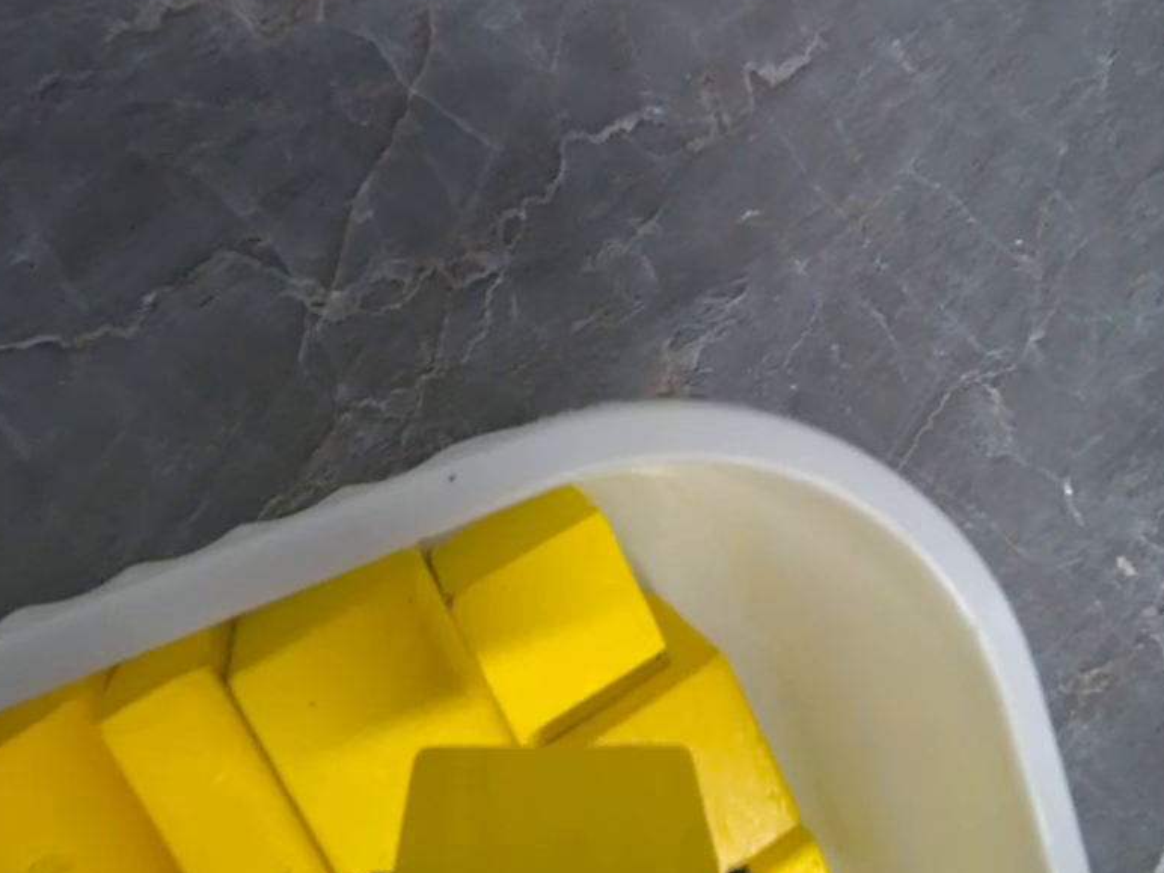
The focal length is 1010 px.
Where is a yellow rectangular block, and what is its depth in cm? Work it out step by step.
Position in the image: (359, 683)
Opposite edges: (273, 766), (474, 661)
Apparent size = sqrt((474 - 273)^2 + (766 - 661)^2) = 227 px
Actual size ≈ 2.9 cm
Depth = focal length * actual size / apparent size = 1010 * 2.9 / 227 = 12.9 cm
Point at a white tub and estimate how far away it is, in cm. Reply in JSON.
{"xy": [792, 545], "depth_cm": 12.7}
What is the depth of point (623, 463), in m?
0.102
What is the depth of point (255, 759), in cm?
13.0
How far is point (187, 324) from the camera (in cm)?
15.3
